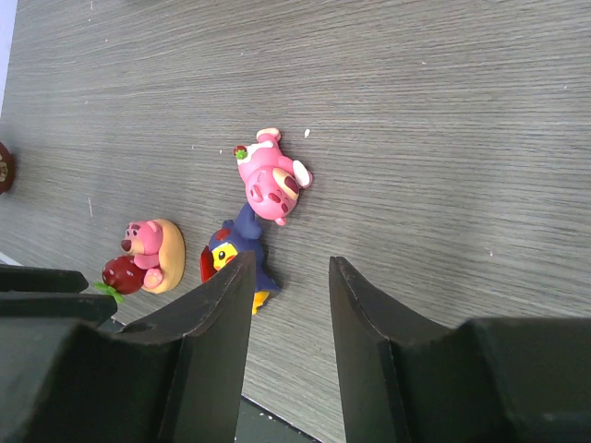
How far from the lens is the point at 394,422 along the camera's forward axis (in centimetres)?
6.2

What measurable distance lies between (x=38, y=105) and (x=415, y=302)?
549 millimetres

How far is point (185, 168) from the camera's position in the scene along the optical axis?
0.309m

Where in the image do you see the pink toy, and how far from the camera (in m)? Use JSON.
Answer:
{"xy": [271, 182], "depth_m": 0.217}

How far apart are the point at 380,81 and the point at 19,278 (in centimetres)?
27.4

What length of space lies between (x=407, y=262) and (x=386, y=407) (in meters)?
0.144

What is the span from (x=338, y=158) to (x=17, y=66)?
0.581 meters

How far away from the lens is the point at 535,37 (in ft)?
0.569

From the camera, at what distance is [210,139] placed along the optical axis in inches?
11.60

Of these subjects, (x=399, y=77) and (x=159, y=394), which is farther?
(x=399, y=77)

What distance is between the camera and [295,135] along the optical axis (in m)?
0.247

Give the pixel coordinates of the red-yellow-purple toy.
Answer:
(235,253)

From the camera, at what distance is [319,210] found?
23.3 centimetres

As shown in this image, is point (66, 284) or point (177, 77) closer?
point (66, 284)

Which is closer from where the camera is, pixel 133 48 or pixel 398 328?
pixel 398 328

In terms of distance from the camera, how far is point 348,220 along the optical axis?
0.725ft

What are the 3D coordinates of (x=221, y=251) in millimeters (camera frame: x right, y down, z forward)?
(-48, 19, 231)

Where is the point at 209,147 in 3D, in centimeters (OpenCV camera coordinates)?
(-7.2, -6.0, 29.5)

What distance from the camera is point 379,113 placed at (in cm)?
21.5
